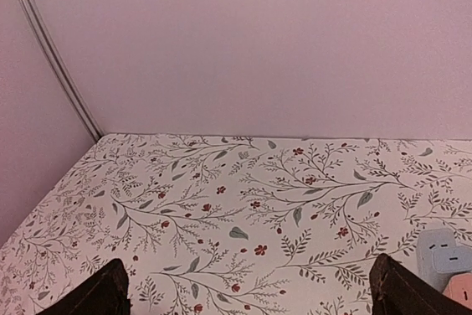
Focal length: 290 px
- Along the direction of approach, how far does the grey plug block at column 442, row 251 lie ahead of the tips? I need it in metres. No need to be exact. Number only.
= 0.07
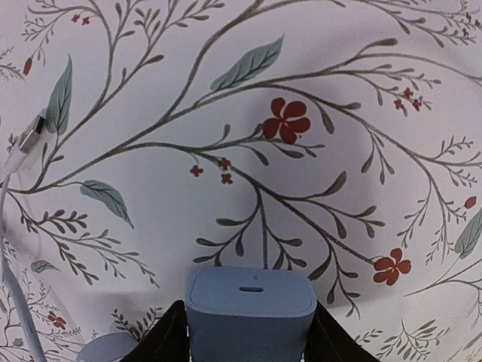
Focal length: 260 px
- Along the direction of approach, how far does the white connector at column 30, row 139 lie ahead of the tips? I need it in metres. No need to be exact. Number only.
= 0.02
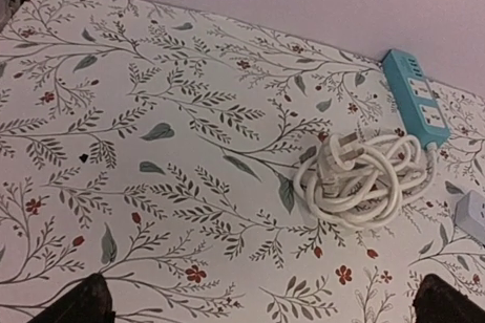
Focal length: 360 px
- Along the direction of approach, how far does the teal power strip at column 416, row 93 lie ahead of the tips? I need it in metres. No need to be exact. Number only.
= 0.36
